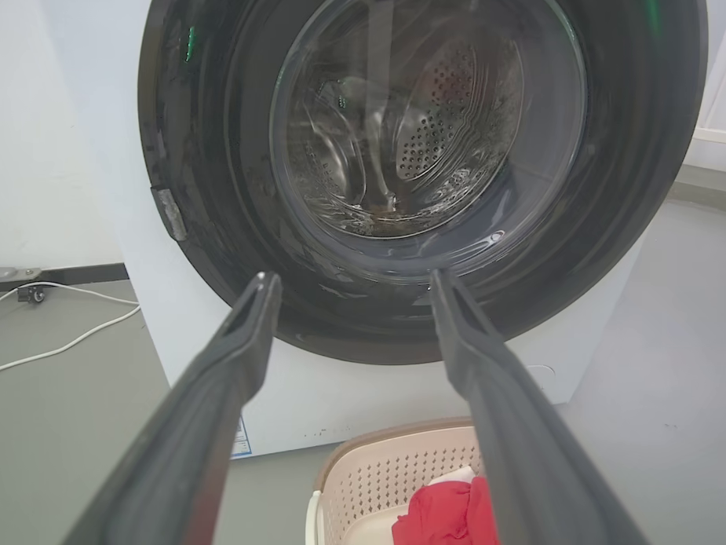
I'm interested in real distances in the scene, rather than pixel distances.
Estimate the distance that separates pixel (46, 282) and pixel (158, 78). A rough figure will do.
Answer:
approximately 102 centimeters
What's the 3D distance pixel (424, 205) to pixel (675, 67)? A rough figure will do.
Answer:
approximately 27 centimeters
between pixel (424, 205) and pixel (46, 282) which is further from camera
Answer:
pixel (46, 282)
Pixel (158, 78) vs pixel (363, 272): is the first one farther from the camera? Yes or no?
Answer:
no
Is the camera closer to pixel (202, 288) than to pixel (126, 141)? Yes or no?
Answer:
no
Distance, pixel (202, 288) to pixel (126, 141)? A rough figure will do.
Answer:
approximately 16 centimeters
